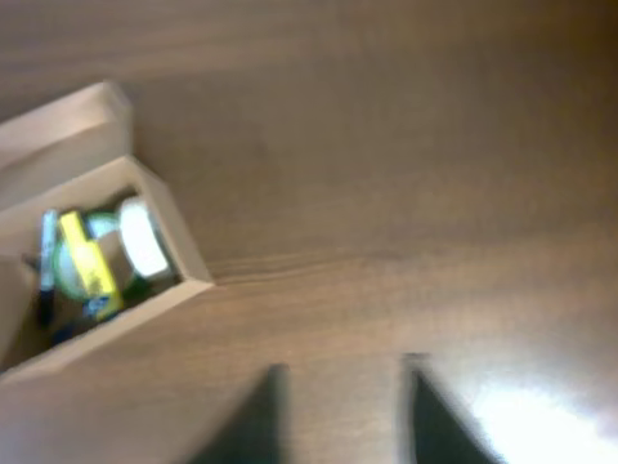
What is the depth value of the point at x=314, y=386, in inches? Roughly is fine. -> 18 in
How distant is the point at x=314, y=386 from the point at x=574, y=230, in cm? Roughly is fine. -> 37 cm
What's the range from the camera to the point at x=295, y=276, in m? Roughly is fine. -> 0.49 m
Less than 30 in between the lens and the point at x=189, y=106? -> Yes
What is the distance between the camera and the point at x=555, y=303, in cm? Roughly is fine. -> 48 cm
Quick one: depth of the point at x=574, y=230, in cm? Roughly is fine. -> 49 cm
